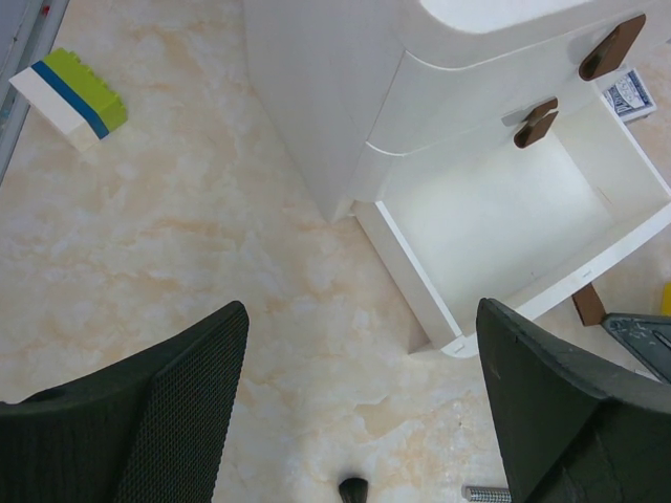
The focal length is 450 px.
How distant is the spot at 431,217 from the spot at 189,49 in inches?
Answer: 10.7 inches
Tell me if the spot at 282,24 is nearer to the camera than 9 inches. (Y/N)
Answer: N
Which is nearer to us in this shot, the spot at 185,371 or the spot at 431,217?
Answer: the spot at 185,371
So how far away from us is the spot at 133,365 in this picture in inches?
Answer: 3.7 inches
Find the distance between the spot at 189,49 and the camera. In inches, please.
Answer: 16.8 inches
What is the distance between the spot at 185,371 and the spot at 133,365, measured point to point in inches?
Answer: 0.4 inches
